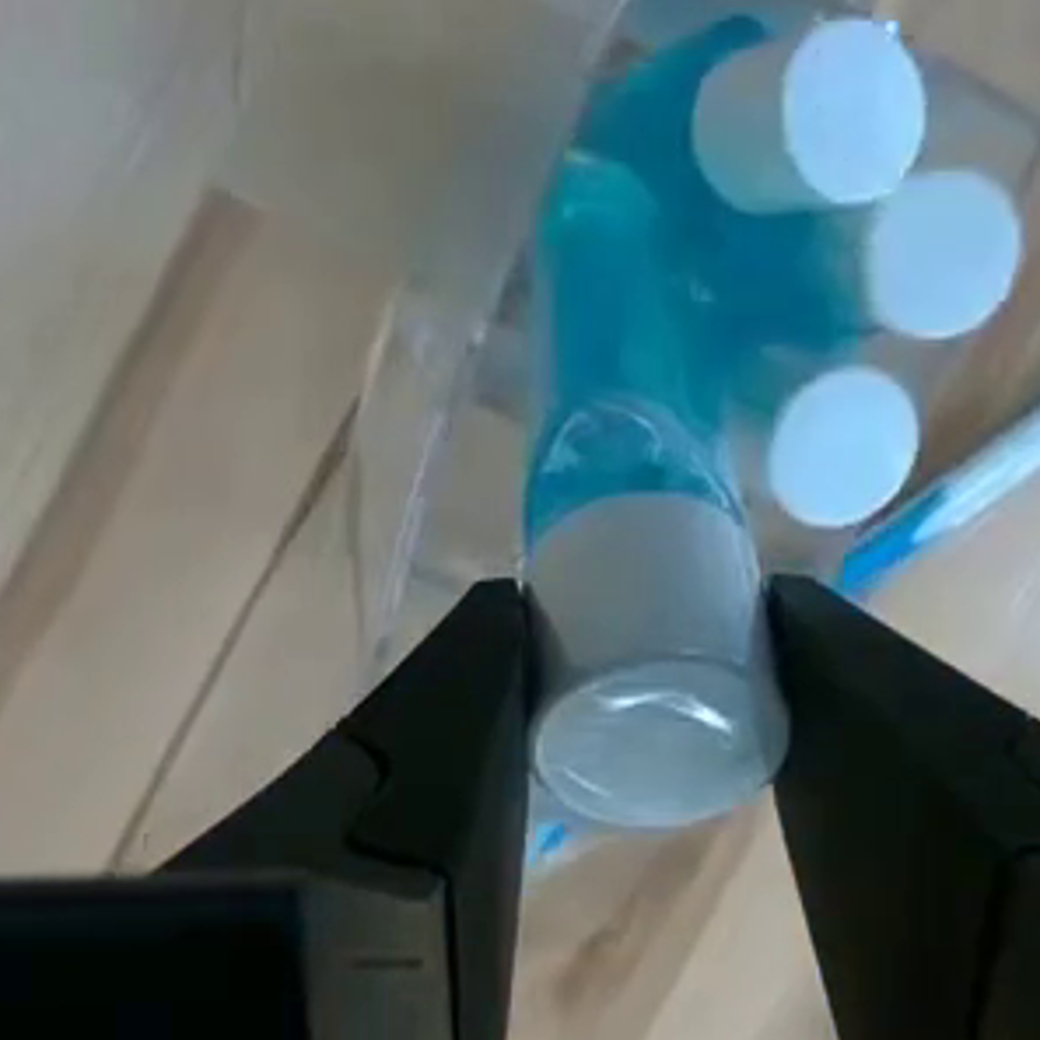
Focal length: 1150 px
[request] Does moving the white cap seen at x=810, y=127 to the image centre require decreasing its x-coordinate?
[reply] yes
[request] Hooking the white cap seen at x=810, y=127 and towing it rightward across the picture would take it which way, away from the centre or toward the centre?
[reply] away from the centre
